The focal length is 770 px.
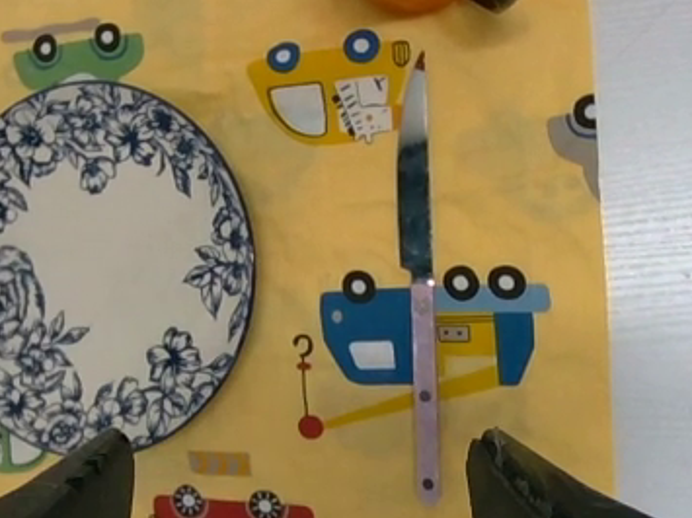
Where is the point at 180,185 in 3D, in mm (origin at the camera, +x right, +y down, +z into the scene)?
(-93, -40, 431)

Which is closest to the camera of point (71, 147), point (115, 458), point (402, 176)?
point (115, 458)

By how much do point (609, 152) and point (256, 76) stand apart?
187mm

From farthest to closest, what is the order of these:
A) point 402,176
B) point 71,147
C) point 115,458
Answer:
point 71,147, point 402,176, point 115,458

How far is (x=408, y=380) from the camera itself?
0.395 metres

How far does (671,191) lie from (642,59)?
0.064 m

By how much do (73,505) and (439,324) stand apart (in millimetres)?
300

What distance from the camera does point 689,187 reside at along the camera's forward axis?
0.368m

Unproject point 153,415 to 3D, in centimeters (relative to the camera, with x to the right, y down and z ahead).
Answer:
(-10.9, 8.9, 42.4)

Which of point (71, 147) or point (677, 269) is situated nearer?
point (677, 269)

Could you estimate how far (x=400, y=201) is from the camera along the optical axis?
1.318ft

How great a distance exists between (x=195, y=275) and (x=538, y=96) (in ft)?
0.665

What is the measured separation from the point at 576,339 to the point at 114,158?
273 mm

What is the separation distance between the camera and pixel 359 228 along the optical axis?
0.406 m

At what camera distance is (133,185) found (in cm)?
44.0

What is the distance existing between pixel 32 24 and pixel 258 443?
28.9 cm

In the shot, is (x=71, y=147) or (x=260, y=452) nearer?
(x=260, y=452)

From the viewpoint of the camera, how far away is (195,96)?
435 millimetres

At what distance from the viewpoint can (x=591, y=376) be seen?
0.373m

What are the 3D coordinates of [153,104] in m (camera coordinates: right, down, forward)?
(-0.106, -0.084, 0.423)

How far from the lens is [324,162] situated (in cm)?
41.4

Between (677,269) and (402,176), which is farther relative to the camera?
(402,176)

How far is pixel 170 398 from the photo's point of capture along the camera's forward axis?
1.387 ft
